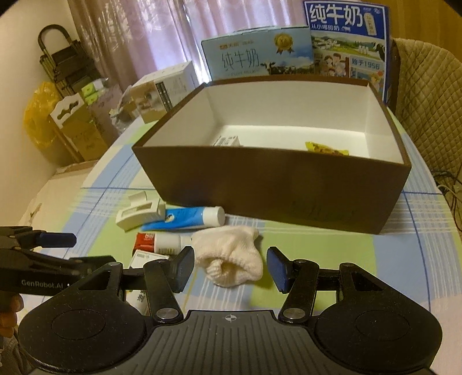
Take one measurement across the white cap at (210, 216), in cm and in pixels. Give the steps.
Physical size ≈ 3.1 cm
Endpoints: (202, 217), (225, 215)
Apparent size = √((225 - 202)² + (217 - 215)²) = 23 px
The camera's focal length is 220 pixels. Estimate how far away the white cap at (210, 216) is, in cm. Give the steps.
Depth = focal length × physical size / apparent size = 220 × 3.1 / 23 = 29.7 cm
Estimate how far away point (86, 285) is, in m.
0.066
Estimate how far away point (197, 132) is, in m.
0.425
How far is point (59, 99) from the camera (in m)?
1.097
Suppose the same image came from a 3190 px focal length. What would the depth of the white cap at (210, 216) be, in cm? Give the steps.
Depth = focal length × physical size / apparent size = 3190 × 3.1 / 23 = 430.0 cm
